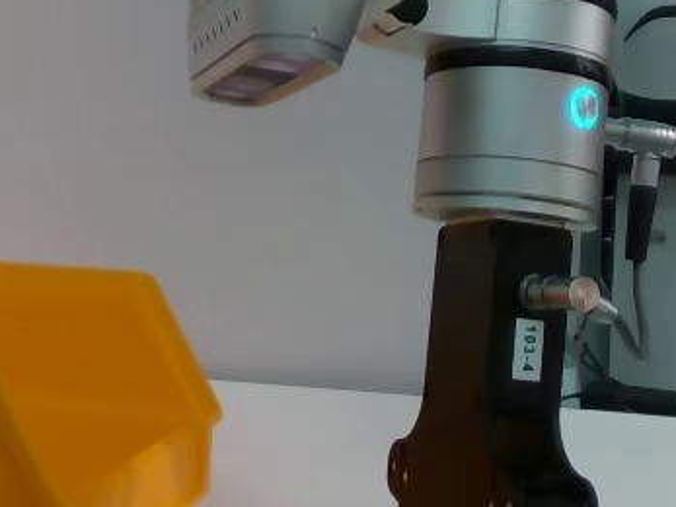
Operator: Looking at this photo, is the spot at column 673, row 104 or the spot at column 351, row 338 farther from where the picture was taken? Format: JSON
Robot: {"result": "spot at column 673, row 104"}
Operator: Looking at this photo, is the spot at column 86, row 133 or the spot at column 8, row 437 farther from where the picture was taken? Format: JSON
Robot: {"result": "spot at column 86, row 133"}
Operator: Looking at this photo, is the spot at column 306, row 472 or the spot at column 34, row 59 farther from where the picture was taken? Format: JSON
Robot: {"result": "spot at column 34, row 59"}
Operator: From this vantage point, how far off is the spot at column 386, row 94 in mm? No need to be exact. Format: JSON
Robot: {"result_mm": 780}
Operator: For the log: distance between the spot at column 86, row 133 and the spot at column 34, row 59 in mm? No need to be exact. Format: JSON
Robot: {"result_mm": 63}
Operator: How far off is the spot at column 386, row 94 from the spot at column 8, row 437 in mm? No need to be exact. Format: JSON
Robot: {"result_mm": 439}
